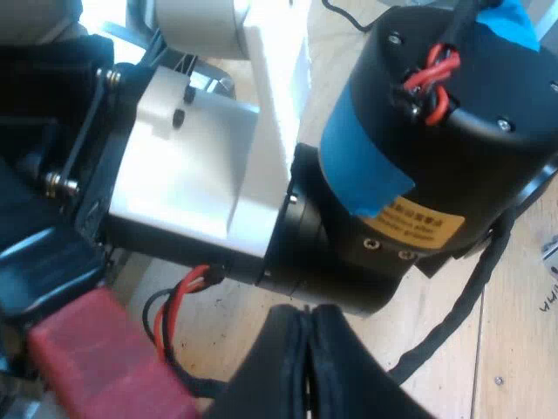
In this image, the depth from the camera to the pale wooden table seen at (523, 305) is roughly 0.41 metres.
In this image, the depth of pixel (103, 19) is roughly 0.41 metres.
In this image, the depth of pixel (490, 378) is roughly 0.37 metres.
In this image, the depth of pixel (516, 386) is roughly 0.37 metres.
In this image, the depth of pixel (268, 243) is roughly 0.19 metres.
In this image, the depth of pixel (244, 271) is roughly 0.20 metres.
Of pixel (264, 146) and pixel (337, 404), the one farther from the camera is pixel (264, 146).
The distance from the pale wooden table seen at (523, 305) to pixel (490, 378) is 0.08 metres.
